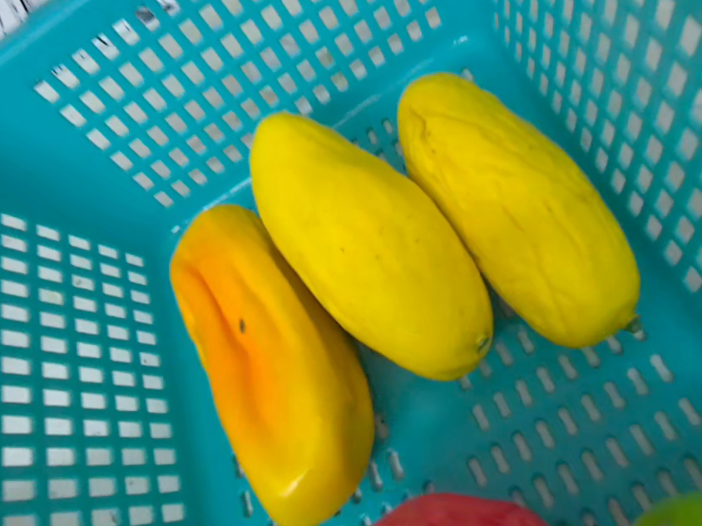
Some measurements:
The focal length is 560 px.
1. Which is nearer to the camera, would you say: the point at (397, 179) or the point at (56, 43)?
the point at (397, 179)
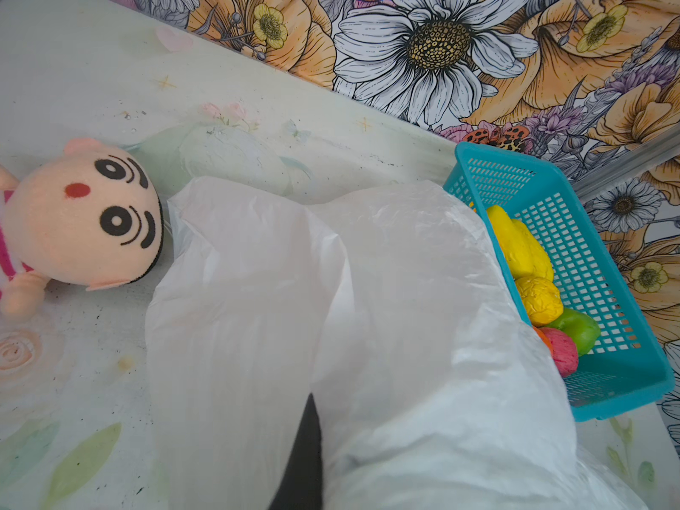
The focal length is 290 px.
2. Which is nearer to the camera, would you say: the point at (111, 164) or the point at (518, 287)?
the point at (111, 164)
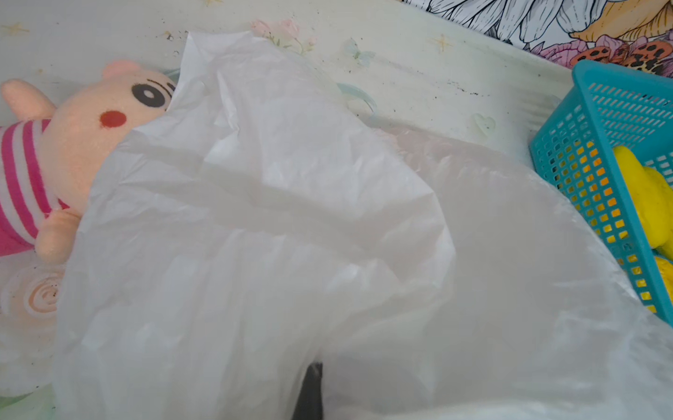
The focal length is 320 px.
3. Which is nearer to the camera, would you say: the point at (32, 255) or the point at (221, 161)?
the point at (221, 161)
